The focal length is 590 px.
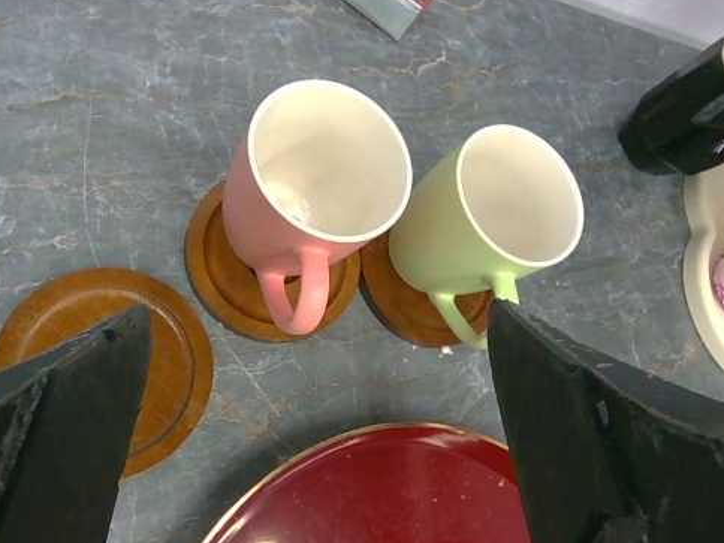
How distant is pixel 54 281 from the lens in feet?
0.97

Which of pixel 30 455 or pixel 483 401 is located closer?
pixel 30 455

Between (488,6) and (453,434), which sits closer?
(453,434)

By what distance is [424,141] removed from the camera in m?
0.44

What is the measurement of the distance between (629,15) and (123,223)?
0.55 metres

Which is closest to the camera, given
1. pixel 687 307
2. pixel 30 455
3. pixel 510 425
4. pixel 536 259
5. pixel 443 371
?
pixel 30 455

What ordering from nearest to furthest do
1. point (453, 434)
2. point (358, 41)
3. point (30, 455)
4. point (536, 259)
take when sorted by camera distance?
point (30, 455) < point (536, 259) < point (453, 434) < point (358, 41)

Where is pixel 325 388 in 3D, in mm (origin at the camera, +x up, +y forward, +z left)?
(-69, 353, 22)

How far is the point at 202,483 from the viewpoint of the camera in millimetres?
309

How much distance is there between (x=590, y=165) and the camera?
0.51 metres

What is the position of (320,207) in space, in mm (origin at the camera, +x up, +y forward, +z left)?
(39, 350, 25)

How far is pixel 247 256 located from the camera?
1.051ft

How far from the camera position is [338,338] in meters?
0.37

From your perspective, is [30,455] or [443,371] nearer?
[30,455]

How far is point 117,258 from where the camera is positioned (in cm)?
32.4

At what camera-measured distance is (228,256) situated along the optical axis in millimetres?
342

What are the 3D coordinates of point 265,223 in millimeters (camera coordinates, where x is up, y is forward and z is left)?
(22, 266, 44)

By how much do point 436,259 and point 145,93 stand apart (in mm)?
210

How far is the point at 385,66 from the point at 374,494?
30.6cm

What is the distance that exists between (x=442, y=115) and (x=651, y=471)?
1.337 ft

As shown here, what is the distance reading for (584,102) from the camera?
534 mm

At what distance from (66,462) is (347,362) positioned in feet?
0.88

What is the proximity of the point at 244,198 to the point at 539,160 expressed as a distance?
0.17m
